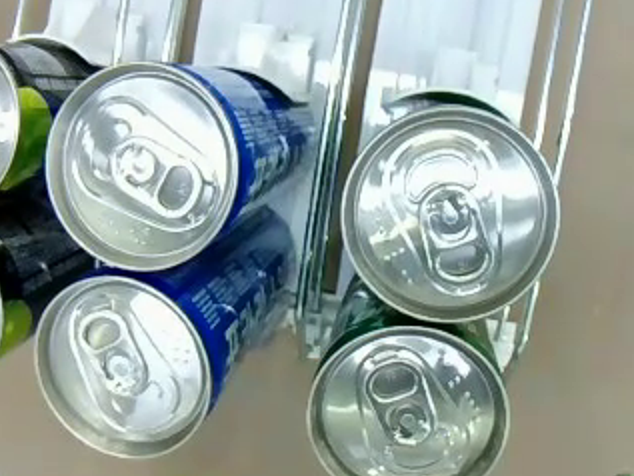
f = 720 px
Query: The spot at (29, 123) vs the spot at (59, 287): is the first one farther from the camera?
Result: no
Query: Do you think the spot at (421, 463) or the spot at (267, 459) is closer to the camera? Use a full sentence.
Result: Comparing how far the spot at (421, 463) and the spot at (267, 459) are from the camera, the nearer is the spot at (421, 463).
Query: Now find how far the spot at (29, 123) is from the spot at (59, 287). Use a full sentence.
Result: In the real scene, the spot at (59, 287) and the spot at (29, 123) are separated by 66 mm, point to point.
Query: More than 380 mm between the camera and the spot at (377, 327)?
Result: no
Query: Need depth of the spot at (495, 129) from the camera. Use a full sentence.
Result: In this image, the depth of the spot at (495, 129) is roughly 166 mm.
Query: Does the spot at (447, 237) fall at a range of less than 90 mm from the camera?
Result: no
